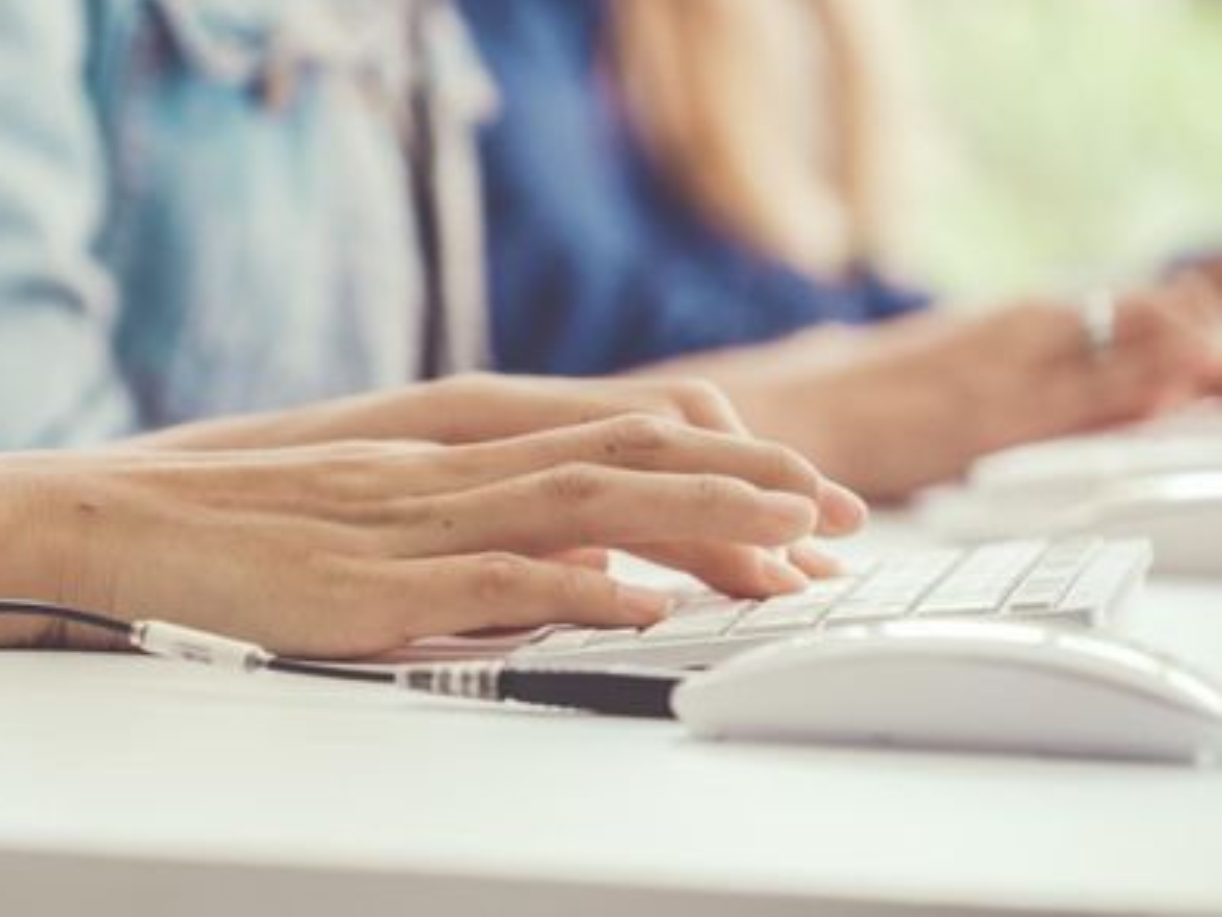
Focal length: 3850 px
Operator: length the white usb connector please
(Unit: centimeters) Return JSON.
Robot: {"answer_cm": 2.6}
Operator: Estimate the distance from the camera to the white keyboard at <874, 600>. (Unit: centimeters) Return JSON.
Robot: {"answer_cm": 72.0}
Operator: What's the z-distance of the black cable at <403, 675> from the camera in centimeters? Return JSON.
Robot: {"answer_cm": 68.6}
